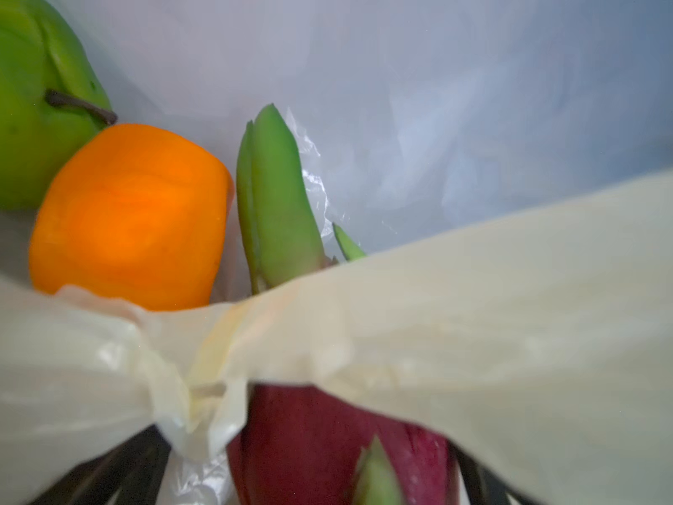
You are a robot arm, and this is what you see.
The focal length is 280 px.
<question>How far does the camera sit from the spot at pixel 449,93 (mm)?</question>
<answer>267 millimeters</answer>
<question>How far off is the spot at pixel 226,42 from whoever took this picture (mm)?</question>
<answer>173 millimeters</answer>
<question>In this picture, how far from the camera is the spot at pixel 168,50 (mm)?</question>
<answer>155 millimeters</answer>
